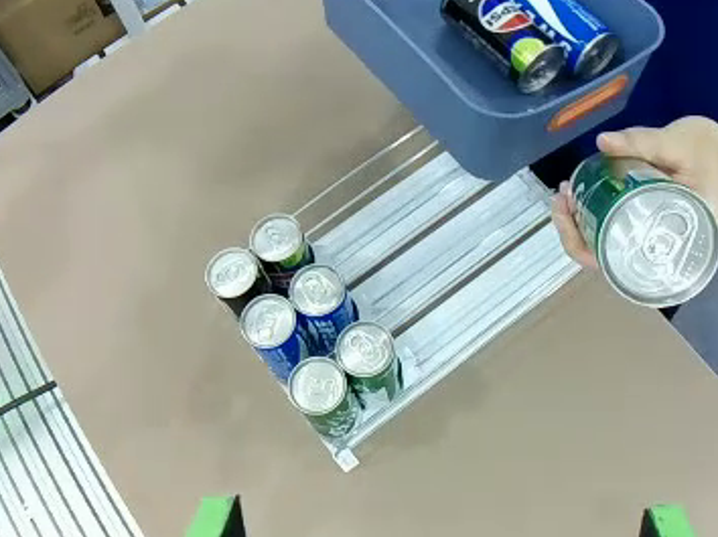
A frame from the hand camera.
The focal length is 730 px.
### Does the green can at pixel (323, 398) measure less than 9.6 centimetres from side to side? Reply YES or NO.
YES

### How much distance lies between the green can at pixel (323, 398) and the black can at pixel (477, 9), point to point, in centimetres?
36.0

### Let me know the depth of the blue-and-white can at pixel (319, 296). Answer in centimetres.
65.4

